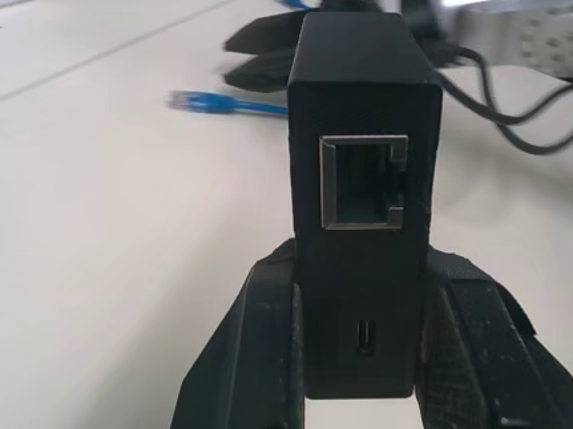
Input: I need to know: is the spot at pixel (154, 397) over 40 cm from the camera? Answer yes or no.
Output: No.
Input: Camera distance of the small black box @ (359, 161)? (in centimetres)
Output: 7.5 cm.
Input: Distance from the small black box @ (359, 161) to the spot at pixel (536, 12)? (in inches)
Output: 11.5 in.
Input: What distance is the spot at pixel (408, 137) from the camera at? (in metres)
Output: 0.074 m.
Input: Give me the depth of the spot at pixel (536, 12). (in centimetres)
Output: 30.6 cm.
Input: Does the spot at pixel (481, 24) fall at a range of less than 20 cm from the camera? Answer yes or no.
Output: No.
